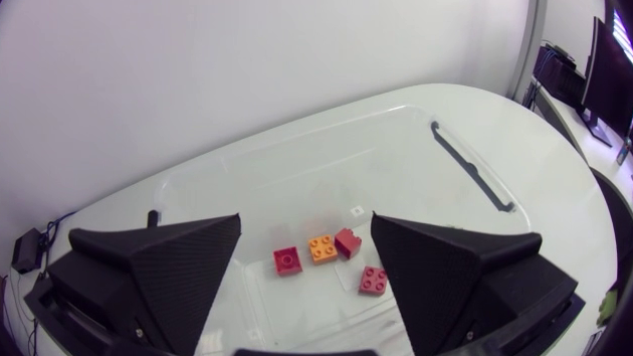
1. Compare the depth of the point at column 265, row 223 and the orange brick near column 322, row 247; which is closer to the camera?
the point at column 265, row 223
2. Would you say the point at column 226, row 90 is behind the dark red brick near column 347, row 243, depth-wise, from the camera's view? (Y/N)
Y
3. How far does the point at column 175, row 27 lie from the point of view of this shot in mm?
about 263mm
4. Which would the camera see as farther away: the point at column 330, row 171 or the point at column 138, row 93?
the point at column 138, row 93
5. I'm wondering how far the orange brick near column 322, row 247 is from the dark red brick near column 347, row 243. Report lengths in mm.
about 34mm
